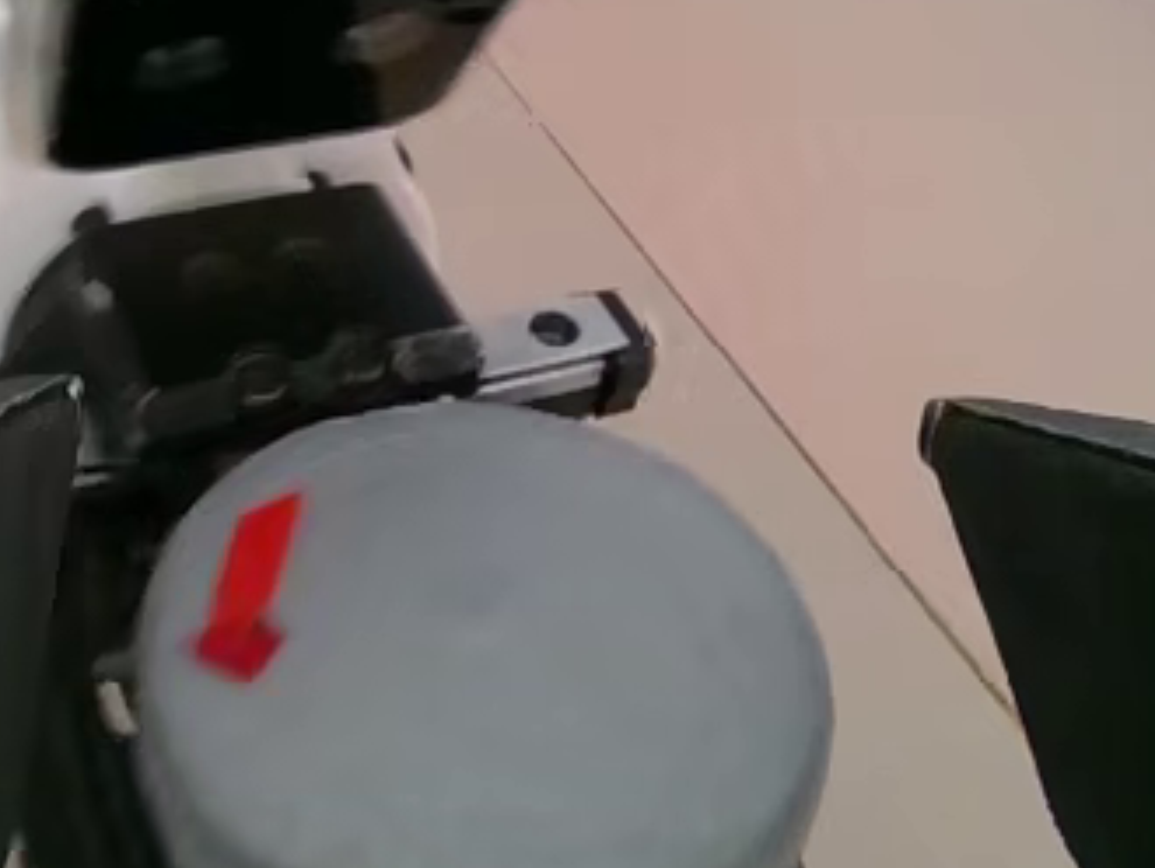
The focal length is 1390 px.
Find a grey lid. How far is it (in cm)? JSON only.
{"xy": [516, 771], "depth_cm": 8.3}
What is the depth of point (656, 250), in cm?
49.6
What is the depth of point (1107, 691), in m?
0.081
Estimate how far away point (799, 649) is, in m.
0.090
